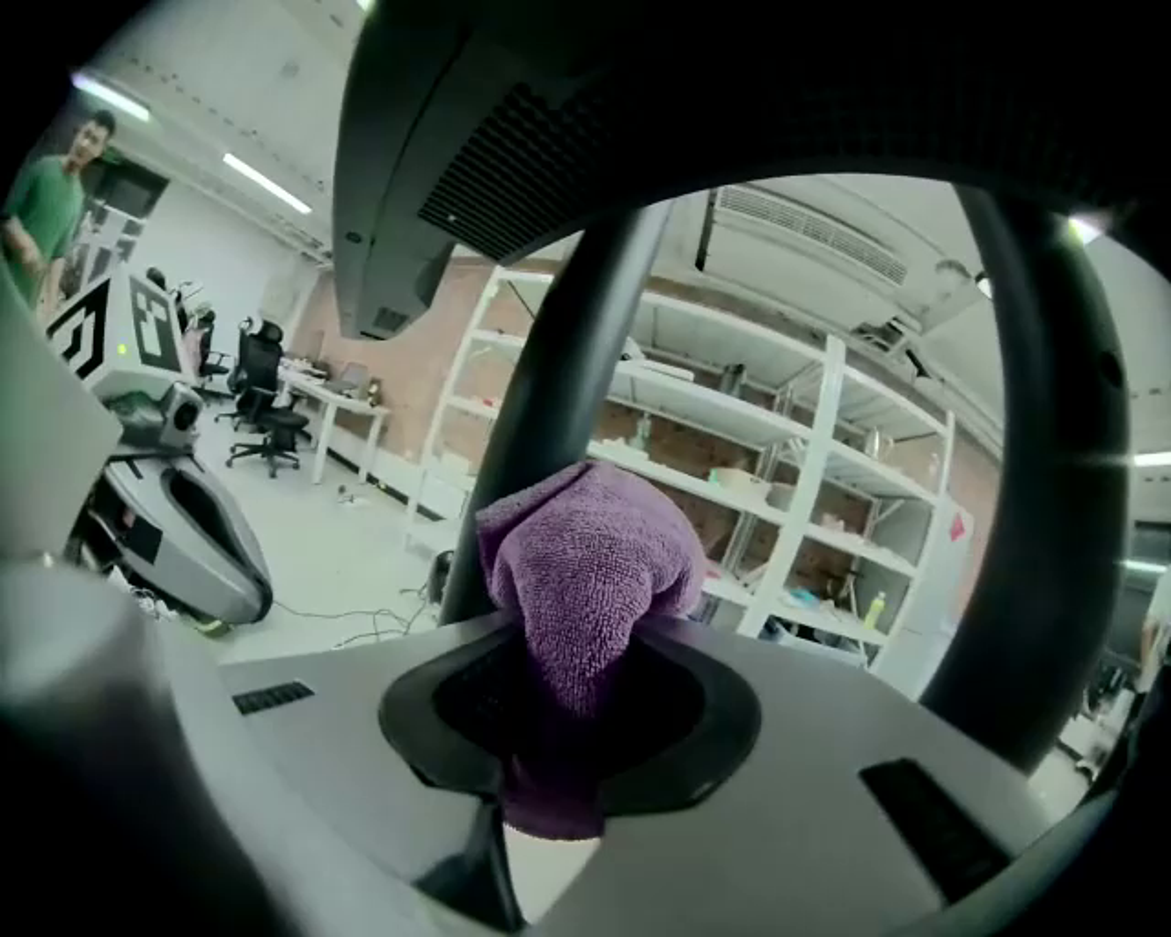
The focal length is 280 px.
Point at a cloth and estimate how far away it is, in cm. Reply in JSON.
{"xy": [591, 551], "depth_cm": 9.3}
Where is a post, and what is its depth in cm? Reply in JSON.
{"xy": [562, 376], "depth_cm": 12.5}
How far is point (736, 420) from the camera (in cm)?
135.2
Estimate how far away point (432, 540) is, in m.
1.519
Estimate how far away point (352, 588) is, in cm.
103.4
